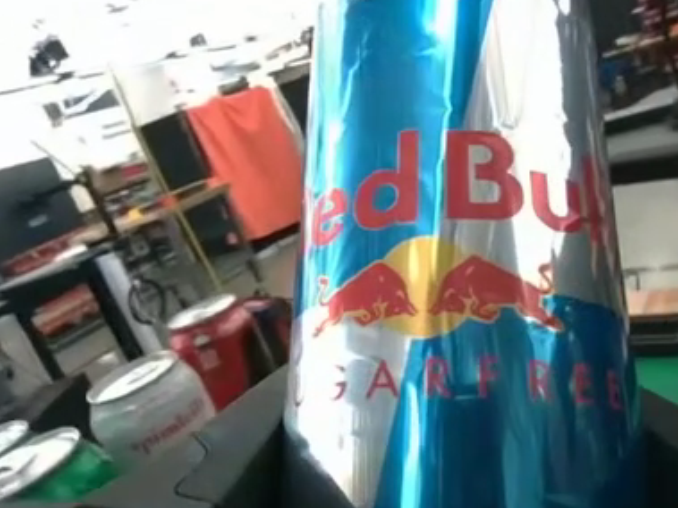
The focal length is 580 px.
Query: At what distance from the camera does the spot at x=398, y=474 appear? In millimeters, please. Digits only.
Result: 63
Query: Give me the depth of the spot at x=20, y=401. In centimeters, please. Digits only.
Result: 247.4
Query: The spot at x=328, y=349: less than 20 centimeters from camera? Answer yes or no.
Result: yes
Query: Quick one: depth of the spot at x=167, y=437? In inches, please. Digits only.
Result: 12.9
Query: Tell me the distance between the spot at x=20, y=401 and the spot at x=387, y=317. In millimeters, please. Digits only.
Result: 2805
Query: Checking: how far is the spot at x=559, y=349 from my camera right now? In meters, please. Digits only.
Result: 0.067
